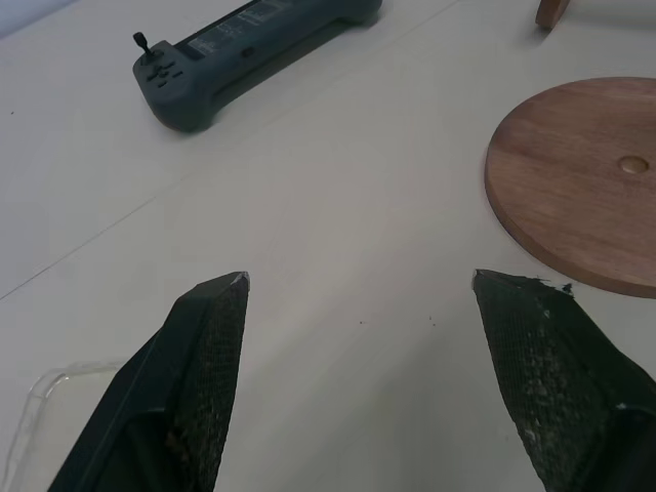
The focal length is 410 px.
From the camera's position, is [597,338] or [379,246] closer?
[597,338]

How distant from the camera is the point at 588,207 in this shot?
0.20 metres

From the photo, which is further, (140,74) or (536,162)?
(140,74)

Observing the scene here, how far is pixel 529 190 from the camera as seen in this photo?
0.21 meters

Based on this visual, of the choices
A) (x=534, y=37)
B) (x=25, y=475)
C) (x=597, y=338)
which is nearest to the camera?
(x=597, y=338)

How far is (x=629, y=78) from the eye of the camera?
0.772ft

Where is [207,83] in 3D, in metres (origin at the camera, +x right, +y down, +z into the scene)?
(-0.089, -0.122, 0.299)

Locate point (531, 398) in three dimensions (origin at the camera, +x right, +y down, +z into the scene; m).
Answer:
(0.037, 0.028, 0.073)

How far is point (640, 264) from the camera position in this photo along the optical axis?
17.6 cm

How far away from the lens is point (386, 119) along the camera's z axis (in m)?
0.27

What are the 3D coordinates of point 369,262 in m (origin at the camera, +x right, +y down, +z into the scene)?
(0.022, 0.008, 0.214)

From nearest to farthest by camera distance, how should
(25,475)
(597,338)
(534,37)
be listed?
(597,338)
(25,475)
(534,37)

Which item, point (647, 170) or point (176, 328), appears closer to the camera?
point (176, 328)

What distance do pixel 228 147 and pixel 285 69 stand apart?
88mm

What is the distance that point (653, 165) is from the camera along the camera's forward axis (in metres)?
0.20

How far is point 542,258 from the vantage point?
192 millimetres

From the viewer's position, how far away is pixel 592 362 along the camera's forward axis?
6.1 centimetres

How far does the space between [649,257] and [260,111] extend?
25.5 centimetres

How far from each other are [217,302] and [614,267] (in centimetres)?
17.9

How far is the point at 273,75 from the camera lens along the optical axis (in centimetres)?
32.6

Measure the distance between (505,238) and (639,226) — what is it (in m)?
0.06

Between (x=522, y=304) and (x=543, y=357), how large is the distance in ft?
0.04

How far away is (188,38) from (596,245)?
0.34 meters
